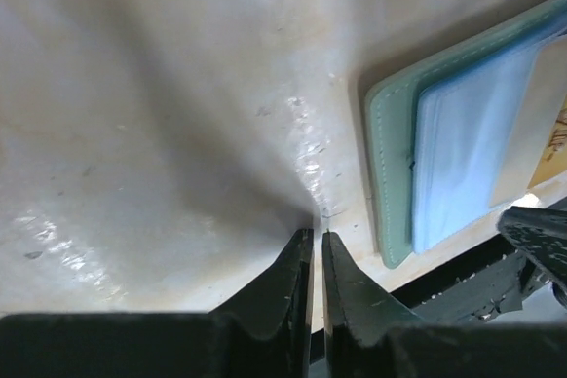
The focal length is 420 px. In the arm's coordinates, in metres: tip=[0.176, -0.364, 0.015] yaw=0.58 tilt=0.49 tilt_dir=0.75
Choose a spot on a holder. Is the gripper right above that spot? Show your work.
Holder: pixel (392, 168)
Going straight down, the gripper lands at: (310, 235)
Offset right in the image ~ 0.025 m
Offset up in the image ~ 0.030 m
Image right, in the arm's axes = (cos(yaw), sin(yaw)) = (cos(0.58), sin(0.58)) = (0.836, 0.548)
Image up, in the arm's axes = (-sin(yaw), cos(yaw)) = (-0.548, 0.836)
Move = offset right * image right + offset up * image up = 0.025 * (0.836, 0.548) + 0.030 * (-0.548, 0.836) = (0.004, 0.039) m
New position = tip + move = (0.176, -0.364) + (0.004, 0.039) = (0.180, -0.325) m
Distance to move = sqrt(0.004**2 + 0.039**2) = 0.039 m
Lined up (within 0.02 m)? 0.039 >= 0.02, so no
